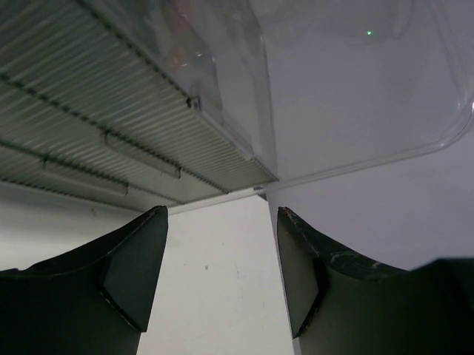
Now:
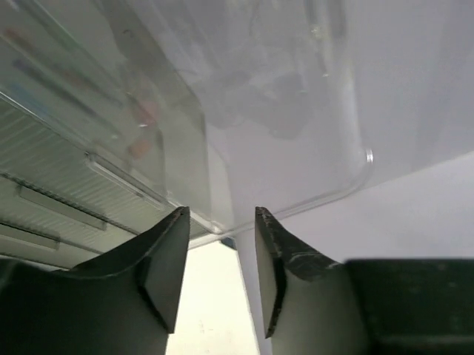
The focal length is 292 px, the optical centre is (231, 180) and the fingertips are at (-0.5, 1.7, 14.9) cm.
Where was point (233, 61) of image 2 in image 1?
out of view
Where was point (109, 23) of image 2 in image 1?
out of view
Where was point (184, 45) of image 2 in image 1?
out of view
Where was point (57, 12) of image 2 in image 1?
out of view
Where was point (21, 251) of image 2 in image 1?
[91, 195]
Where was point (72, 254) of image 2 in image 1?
[139, 200]
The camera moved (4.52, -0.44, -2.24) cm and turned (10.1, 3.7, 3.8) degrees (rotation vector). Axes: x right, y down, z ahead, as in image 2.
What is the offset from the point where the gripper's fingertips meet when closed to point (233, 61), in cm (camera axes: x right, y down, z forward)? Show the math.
Match in image 1: out of view, so can't triangulate
Depth ≈ 35.6 cm
Right of the camera ≈ 0.3 cm
Down from the camera ≈ -14.7 cm
From the fingertips = (right, down, depth) - fingertips = (0.3, -14.7, 35.6) - (-0.5, 1.7, 14.9) = (0.8, -16.4, 20.7) cm
Between the fingers? no
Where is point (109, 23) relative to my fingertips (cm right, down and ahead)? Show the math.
Match in image 1: out of view, so can't triangulate
Depth ≈ 28.2 cm
Right of the camera ≈ -11.9 cm
Down from the camera ≈ -15.4 cm
From the fingertips = (right, down, depth) - fingertips = (-11.9, -15.4, 28.2) - (-0.5, 1.7, 14.9) = (-11.4, -17.1, 13.3) cm
Between the fingers? no
